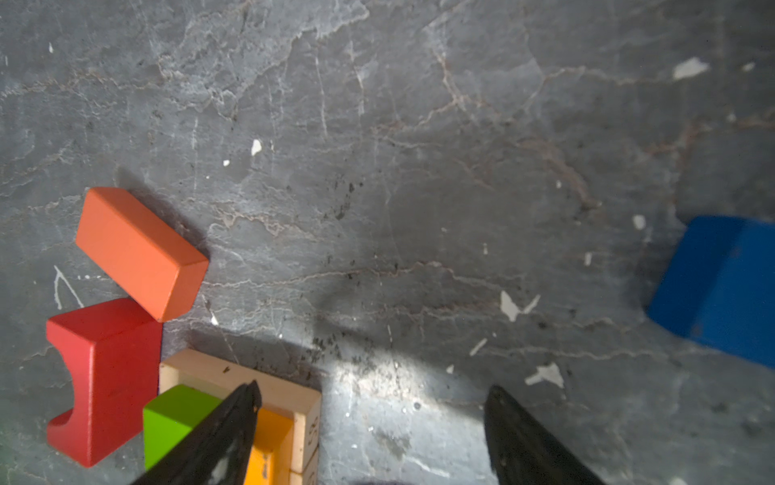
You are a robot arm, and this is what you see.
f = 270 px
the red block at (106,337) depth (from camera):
115mm
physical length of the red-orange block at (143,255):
63mm
